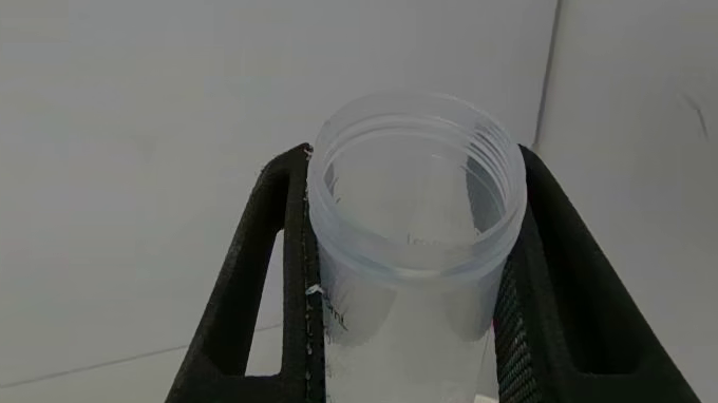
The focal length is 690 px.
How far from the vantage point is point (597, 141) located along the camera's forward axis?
1.188 ft

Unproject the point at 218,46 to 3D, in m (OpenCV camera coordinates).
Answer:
(-0.069, -0.076, 0.336)

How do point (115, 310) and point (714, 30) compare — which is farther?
point (115, 310)

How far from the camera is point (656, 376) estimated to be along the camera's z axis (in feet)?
0.365

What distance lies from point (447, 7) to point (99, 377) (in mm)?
342

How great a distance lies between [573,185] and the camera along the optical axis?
39.9 cm

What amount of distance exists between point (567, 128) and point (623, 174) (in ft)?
0.181

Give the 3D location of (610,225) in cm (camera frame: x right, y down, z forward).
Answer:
(13.3, 1.2, 36.6)

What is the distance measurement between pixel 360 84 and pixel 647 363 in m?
0.279

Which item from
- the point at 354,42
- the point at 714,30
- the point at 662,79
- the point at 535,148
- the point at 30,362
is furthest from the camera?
the point at 30,362

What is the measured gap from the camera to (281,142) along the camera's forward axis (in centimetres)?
38.6

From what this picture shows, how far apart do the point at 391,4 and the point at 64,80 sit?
0.164 m

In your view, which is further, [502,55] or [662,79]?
[502,55]

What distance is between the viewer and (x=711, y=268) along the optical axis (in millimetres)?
294

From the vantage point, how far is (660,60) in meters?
0.296

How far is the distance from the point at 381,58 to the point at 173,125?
11.6 cm

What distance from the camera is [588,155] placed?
375 millimetres

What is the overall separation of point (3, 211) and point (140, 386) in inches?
6.49

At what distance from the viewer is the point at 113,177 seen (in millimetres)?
375

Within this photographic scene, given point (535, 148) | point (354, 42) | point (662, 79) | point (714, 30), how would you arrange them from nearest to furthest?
1. point (714, 30)
2. point (662, 79)
3. point (354, 42)
4. point (535, 148)

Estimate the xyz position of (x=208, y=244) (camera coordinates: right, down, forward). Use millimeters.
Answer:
(-94, 27, 428)

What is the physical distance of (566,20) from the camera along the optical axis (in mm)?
365
